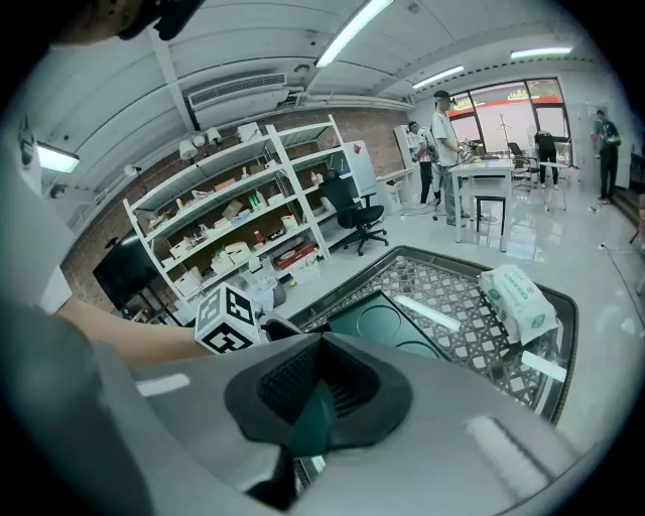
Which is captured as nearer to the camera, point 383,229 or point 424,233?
point 424,233

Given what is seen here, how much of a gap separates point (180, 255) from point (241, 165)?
5.013ft

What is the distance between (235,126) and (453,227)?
352.8 cm

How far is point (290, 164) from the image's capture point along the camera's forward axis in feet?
5.769

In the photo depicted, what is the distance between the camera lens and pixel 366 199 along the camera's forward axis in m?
2.055

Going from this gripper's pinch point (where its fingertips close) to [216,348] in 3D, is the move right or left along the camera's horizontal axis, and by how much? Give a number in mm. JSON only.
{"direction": "left", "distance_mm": 139}

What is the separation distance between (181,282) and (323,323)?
1.889 m

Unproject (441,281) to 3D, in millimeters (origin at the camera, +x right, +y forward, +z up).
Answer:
(335, 360, -68)

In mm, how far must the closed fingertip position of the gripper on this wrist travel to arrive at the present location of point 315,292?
1599

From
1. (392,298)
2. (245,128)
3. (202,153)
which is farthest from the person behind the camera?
(202,153)

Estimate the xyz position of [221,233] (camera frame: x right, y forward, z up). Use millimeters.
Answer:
(-1161, 1539, 277)

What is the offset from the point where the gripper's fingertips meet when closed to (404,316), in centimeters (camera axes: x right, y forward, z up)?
(15.9, 14.6, -5.8)

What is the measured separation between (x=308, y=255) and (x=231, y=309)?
6.633ft

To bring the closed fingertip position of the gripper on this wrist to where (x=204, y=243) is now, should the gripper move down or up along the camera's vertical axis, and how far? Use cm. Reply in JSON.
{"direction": "up", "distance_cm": 21.4}

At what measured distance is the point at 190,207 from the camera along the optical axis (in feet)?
4.393

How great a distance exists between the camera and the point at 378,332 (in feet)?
0.826

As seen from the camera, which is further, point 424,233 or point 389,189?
point 389,189

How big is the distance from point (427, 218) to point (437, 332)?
253.2 cm

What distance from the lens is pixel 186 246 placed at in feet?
4.737

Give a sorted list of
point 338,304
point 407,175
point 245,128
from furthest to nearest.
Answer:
point 407,175
point 245,128
point 338,304

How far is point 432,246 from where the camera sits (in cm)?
152.0

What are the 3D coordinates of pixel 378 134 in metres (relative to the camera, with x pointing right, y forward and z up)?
(1.380, 3.035, 3.051)

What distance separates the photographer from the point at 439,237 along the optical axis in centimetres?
160.1

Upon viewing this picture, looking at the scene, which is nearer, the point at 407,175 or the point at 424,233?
the point at 424,233

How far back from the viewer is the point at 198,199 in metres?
1.430

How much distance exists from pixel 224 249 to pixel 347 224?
61.94 inches

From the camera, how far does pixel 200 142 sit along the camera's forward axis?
121.4 cm
